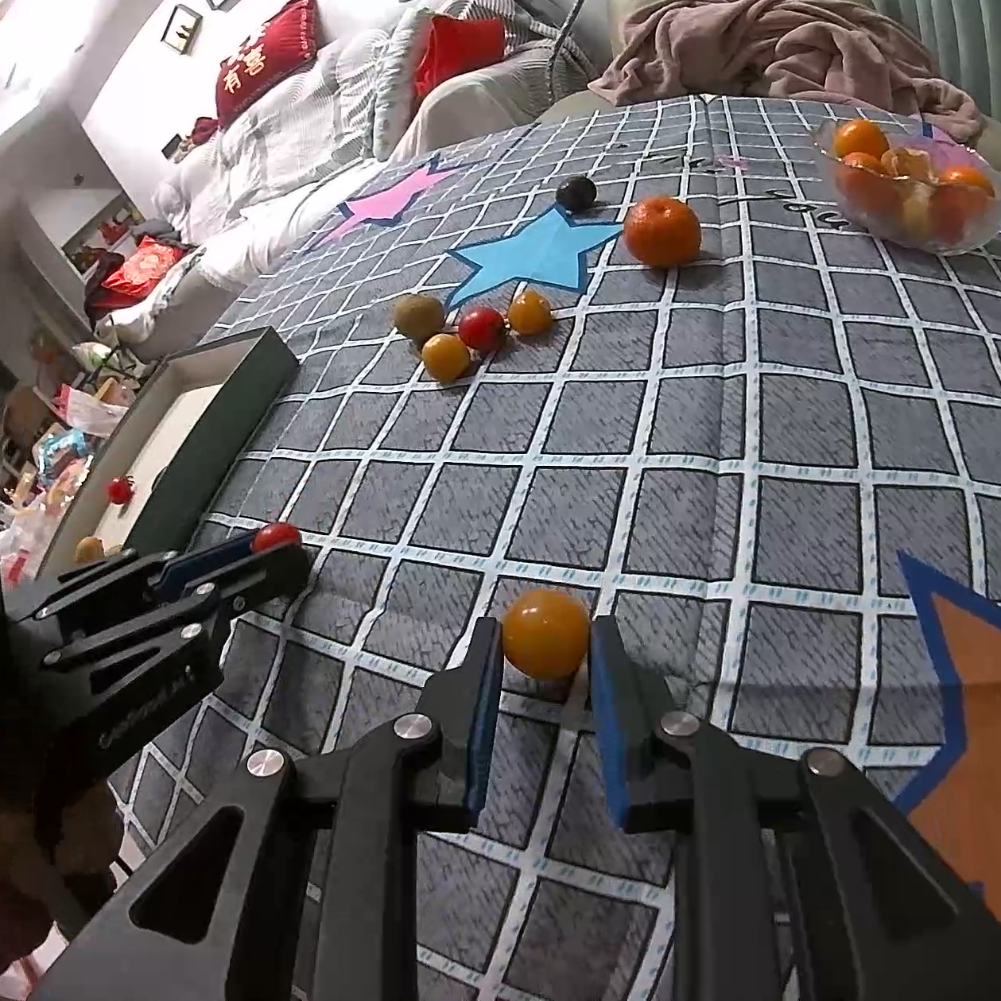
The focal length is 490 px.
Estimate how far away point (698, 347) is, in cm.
17.8
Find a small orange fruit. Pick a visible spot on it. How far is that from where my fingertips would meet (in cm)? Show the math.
Where the fingertips would meet: at (546, 645), depth ≈ 12.9 cm
Small orange fruit: at (545, 631), depth ≈ 11.0 cm
Ahead = object depth - fingertip depth = 11.0 - 12.9 = -1.9 cm
Right of the fingertips ≈ 0.0 cm
Down from the fingertips ≈ -0.9 cm
Distance = √(ahead² + right² + down²) = √((-1.9)² + 0.0² + (-0.9)²) = 2.1 cm
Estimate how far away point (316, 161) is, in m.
1.347
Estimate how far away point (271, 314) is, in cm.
37.1
